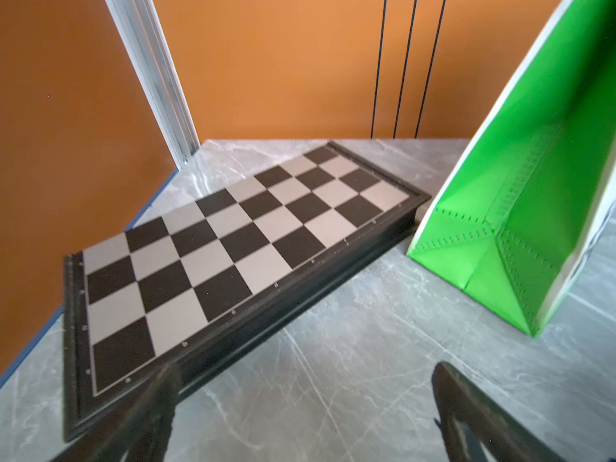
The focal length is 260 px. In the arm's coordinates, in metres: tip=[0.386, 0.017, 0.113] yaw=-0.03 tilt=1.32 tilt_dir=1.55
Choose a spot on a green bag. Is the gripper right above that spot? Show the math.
Green bag: pixel (527, 181)
Going straight down, the gripper lands at: (315, 448)
Gap right in the image ≈ 0.152 m
Gap up in the image ≈ 0.117 m
Image right, in the arm's axes = (cos(yaw), sin(yaw)) = (cos(-0.03), sin(-0.03)) = (1.000, -0.030)
Image up, in the arm's axes = (-sin(yaw), cos(yaw)) = (0.030, 1.000)
Move = gap right × image right + gap up × image up = 0.152 × (1.000, -0.030) + 0.117 × (0.030, 1.000) = (0.156, 0.112) m
New position = tip + move = (0.386, 0.017) + (0.156, 0.112) = (0.542, 0.129) m
Length of the move = √(0.156² + 0.112²) = 0.192 m
Lined up (within 0.02 m)? 0.192 ≥ 0.02, so no
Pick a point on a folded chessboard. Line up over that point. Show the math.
Folded chessboard: pixel (226, 242)
Going straight down, the gripper lands at: (315, 448)
Gap right in the image ≈ -0.077 m
Gap up in the image ≈ 0.133 m
Image right, in the arm's axes = (cos(yaw), sin(yaw)) = (cos(-0.03), sin(-0.03)) = (1.000, -0.030)
Image up, in the arm's axes = (-sin(yaw), cos(yaw)) = (0.030, 1.000)
Move = gap right × image right + gap up × image up = -0.077 × (1.000, -0.030) + 0.133 × (0.030, 1.000) = (-0.073, 0.135) m
New position = tip + move = (0.386, 0.017) + (-0.073, 0.135) = (0.313, 0.152) m
Length of the move = √((-0.073)² + 0.135²) = 0.153 m
Lined up to begin with (within 0.02 m)? 0.153 ≥ 0.02, so no
